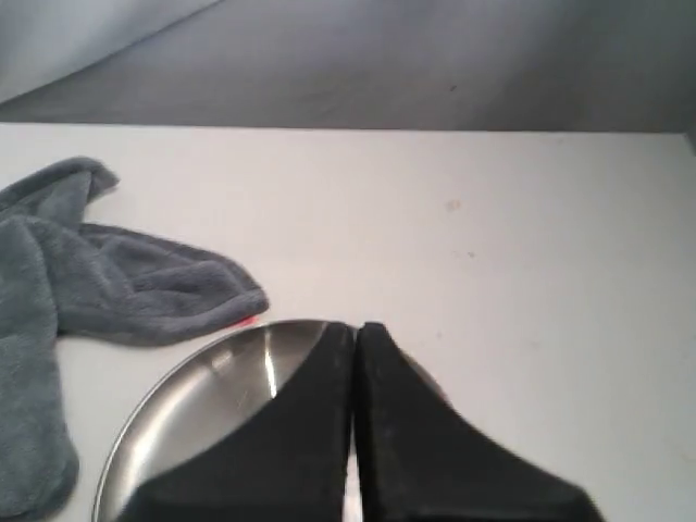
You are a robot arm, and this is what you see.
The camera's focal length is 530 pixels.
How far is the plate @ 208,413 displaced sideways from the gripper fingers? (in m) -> That's 0.107 m to the left.
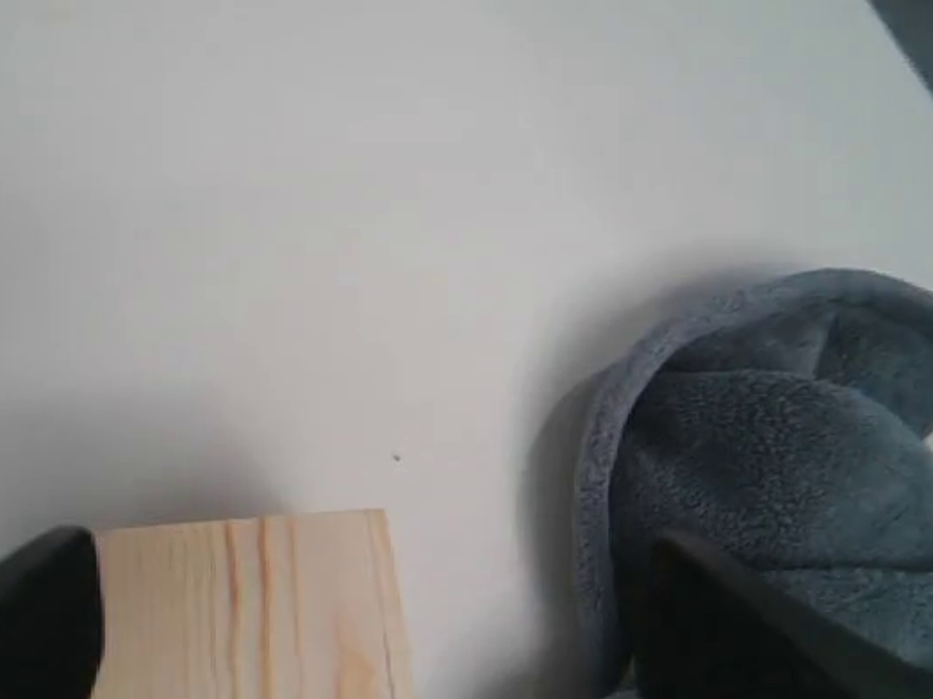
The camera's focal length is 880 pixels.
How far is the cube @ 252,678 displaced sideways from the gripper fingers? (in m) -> That's 0.027 m to the left.
